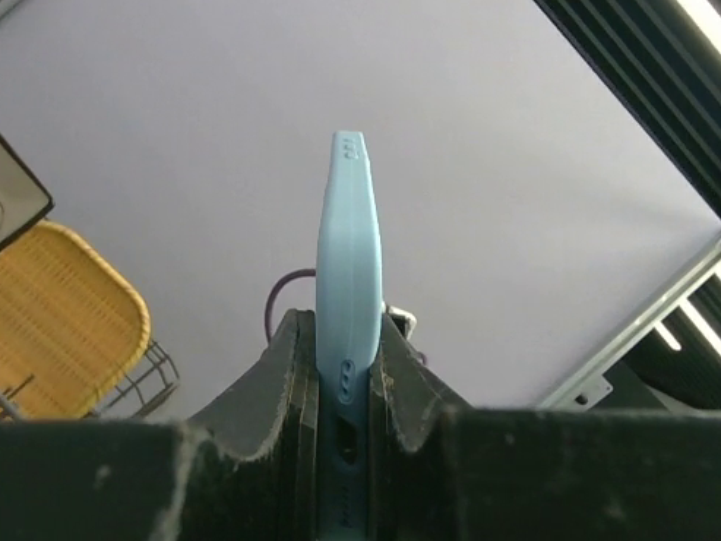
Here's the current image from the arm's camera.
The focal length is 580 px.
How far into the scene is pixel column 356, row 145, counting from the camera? That's 13 cm.
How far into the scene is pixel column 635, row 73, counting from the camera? That's 291 cm.
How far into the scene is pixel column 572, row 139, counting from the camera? That's 92 cm.
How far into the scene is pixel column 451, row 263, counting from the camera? That's 92 cm.
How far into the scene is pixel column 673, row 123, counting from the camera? That's 293 cm.
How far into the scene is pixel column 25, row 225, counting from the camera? That's 54 cm.
